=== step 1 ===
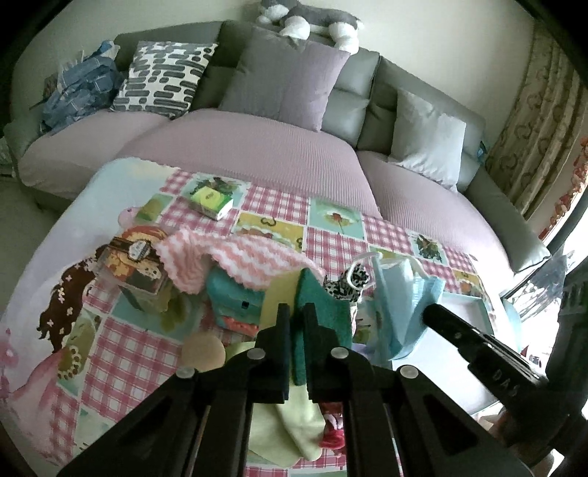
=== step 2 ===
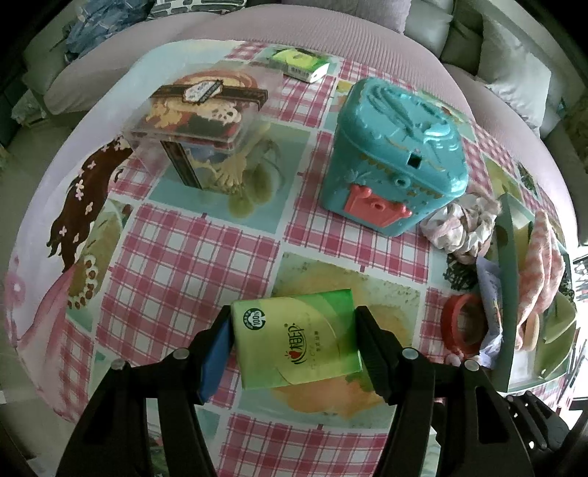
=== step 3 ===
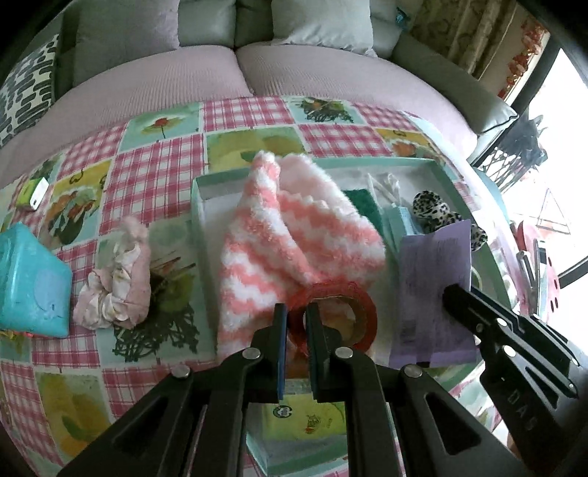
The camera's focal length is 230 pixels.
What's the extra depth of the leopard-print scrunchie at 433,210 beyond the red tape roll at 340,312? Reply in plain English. The leopard-print scrunchie at 433,210 is farther by 3.2cm.
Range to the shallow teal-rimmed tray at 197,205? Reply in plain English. 16.8cm or so.
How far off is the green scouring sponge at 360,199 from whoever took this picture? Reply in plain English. Somewhere near 18.3cm.
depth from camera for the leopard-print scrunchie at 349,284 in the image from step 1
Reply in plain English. About 25.7cm.
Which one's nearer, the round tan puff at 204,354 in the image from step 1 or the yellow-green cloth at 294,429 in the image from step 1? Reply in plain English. The yellow-green cloth sits closer.
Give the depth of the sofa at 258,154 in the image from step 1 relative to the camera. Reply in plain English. The camera is 55.9cm from the sofa at 258,154 in the image from step 1.
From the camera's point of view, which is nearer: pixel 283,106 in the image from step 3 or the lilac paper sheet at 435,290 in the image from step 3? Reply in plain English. I'd say the lilac paper sheet at 435,290 in the image from step 3.
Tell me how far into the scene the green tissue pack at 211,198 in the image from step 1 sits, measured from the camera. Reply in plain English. Around 35.5cm.
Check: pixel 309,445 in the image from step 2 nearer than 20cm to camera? Yes.
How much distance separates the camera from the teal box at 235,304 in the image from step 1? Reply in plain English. The camera is 19.0cm from the teal box at 235,304 in the image from step 1.
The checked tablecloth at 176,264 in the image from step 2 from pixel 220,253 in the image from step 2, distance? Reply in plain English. Roughly 3.4cm.
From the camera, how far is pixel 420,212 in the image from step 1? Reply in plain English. Estimated at 60.3cm.
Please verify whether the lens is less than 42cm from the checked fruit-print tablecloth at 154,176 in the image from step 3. Yes.
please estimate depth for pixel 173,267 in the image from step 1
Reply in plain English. 21.3cm.
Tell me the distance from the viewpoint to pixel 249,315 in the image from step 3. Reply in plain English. Its depth is about 11.6cm.
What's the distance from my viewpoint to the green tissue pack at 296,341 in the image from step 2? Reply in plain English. Depth: 10.3cm.
